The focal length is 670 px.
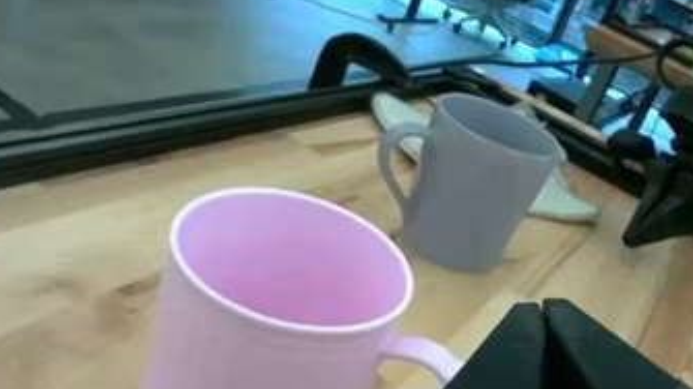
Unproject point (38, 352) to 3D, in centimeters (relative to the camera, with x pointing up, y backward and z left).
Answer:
(-6.5, -29.8, 12.2)

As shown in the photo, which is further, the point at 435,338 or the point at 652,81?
the point at 652,81

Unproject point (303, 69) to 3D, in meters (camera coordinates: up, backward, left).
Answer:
(0.575, -3.199, 0.180)

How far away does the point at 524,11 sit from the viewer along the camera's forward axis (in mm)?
4193

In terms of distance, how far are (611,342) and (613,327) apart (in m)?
0.396

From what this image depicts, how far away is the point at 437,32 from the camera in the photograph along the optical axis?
437.3 cm

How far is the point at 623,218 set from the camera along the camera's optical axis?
631mm

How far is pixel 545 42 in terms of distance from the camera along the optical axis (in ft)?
13.544

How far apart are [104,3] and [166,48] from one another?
459 mm

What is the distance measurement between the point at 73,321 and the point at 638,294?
39.0 centimetres

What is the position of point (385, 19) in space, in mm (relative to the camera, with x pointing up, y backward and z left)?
(1103, -4296, -267)

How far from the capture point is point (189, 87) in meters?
2.642

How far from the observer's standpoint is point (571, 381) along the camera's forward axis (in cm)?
7.8

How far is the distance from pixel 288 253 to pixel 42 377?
0.349 feet

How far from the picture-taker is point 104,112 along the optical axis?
7.501ft

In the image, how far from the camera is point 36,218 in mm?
376

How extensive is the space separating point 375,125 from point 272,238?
0.371 m

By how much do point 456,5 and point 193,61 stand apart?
7.245 ft

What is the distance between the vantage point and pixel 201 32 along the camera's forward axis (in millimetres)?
3187

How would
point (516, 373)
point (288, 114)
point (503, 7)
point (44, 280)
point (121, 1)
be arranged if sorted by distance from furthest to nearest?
point (503, 7)
point (121, 1)
point (288, 114)
point (44, 280)
point (516, 373)

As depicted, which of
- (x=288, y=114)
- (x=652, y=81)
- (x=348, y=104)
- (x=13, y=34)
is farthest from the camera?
(x=13, y=34)

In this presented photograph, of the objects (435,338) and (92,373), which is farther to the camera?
(435,338)

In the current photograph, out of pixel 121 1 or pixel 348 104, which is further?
pixel 121 1
